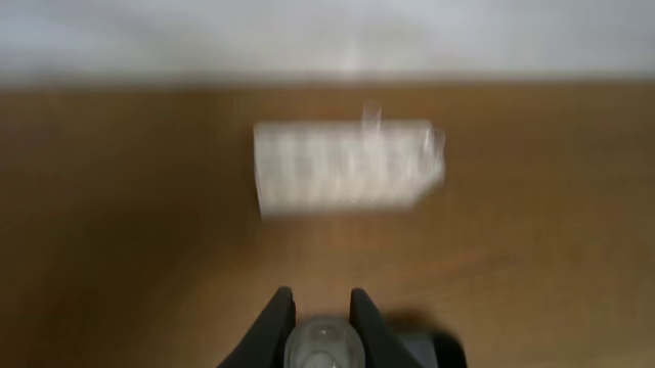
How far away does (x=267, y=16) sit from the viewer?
0.364 metres

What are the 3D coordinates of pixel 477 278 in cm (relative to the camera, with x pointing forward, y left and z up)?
(37.8, -17.9, -10.7)

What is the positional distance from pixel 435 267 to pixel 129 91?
428 mm

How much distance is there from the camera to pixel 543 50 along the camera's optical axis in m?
0.457

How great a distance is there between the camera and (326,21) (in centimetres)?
37.9

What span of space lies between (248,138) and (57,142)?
0.703 feet

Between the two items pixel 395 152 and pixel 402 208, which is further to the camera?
pixel 402 208

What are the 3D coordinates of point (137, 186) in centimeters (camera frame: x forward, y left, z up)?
(36.8, 20.5, -0.2)

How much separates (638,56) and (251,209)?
1.970ft

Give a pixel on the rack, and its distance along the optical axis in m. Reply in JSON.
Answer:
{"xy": [348, 168], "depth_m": 0.316}

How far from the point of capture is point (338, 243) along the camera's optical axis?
0.373 metres

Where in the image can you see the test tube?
(322, 346)

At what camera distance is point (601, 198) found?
0.442 metres

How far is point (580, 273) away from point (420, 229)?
0.204 meters

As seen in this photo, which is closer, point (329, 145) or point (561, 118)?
point (329, 145)

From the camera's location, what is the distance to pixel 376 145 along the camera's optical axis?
325mm

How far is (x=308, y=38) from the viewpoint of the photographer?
1.304 feet

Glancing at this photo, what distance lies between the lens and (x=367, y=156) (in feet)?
1.051

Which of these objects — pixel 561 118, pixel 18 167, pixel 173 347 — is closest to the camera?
pixel 173 347
